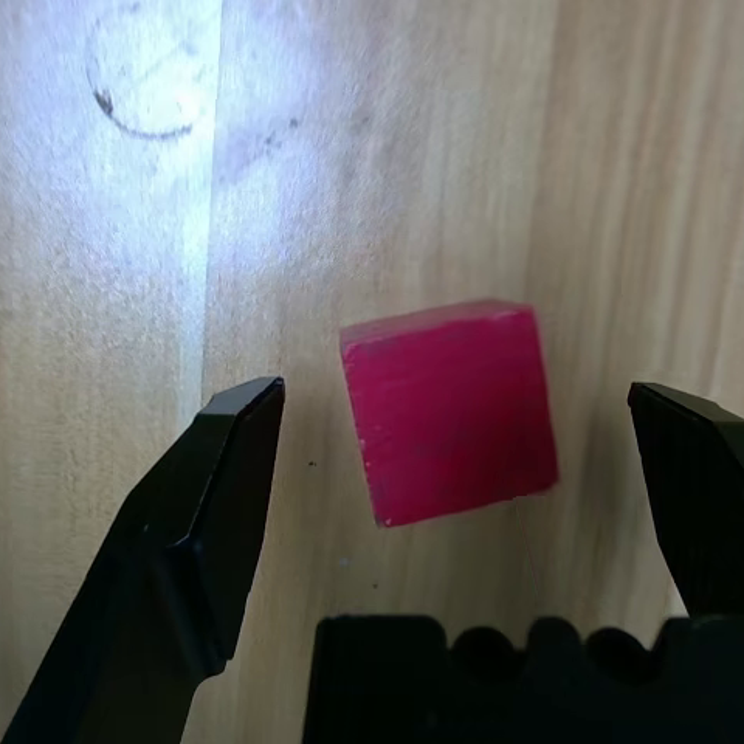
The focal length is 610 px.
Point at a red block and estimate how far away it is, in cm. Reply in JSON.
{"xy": [453, 409], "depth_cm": 12.2}
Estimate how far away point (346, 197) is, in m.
0.152
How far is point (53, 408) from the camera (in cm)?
15.3
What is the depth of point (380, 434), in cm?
12.2
